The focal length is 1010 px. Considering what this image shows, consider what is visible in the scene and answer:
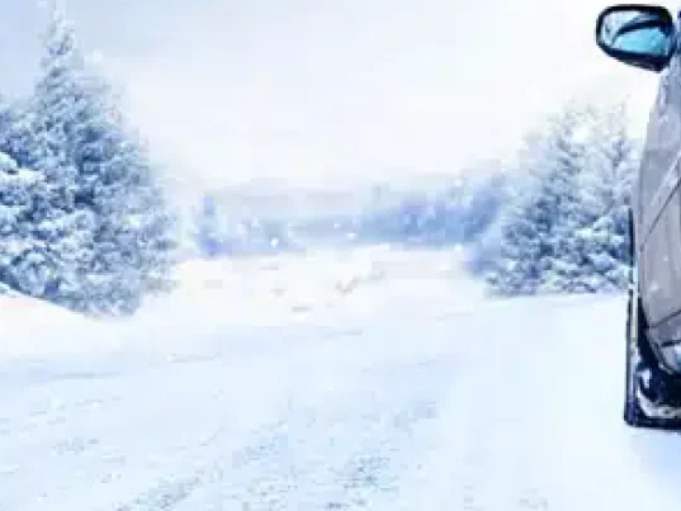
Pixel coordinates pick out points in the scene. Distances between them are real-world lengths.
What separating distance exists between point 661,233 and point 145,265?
35042 millimetres

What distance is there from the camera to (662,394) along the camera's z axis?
12.4 ft

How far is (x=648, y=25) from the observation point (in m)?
2.92

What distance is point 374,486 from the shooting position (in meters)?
2.63

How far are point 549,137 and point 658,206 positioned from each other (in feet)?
137

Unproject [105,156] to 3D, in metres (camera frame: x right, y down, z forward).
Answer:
(-7.74, -3.26, 34.89)

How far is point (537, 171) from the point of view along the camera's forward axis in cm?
4428

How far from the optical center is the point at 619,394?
17.4ft

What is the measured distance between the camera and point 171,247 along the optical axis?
3825cm

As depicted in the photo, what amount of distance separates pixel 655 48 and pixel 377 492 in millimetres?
1521

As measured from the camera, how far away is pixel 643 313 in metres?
3.89

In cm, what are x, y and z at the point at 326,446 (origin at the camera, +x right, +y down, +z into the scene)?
(-4, 64, 335)

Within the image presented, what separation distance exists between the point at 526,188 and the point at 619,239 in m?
5.84

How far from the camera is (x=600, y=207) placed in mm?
41567

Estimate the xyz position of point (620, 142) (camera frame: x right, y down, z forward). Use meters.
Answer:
(12.13, -4.89, 43.30)

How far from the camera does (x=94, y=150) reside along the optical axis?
34.5 m
